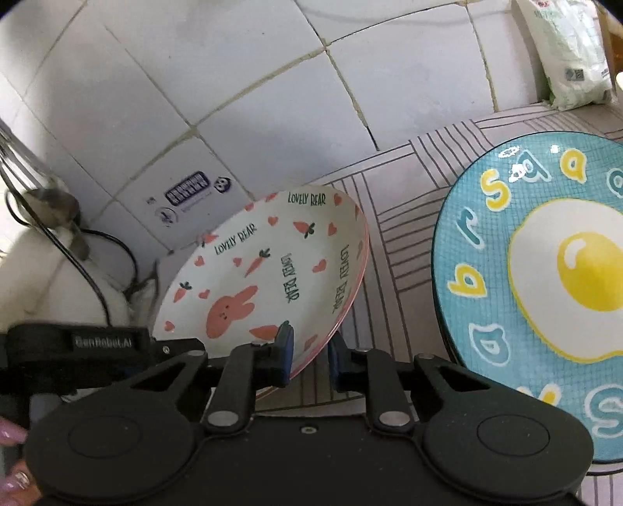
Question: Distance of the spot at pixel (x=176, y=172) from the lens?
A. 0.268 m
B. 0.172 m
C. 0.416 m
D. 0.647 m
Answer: A.

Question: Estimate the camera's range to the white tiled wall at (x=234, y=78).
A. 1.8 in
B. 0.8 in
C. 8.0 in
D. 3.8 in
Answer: C.

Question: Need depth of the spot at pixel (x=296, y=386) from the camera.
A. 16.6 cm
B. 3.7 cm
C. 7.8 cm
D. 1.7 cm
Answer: A.

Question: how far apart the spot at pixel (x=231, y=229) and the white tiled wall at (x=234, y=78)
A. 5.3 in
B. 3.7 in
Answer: A.

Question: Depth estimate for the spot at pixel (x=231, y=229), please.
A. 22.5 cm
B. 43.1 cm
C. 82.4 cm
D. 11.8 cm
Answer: A.

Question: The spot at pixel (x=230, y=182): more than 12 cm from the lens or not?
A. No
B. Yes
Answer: B.

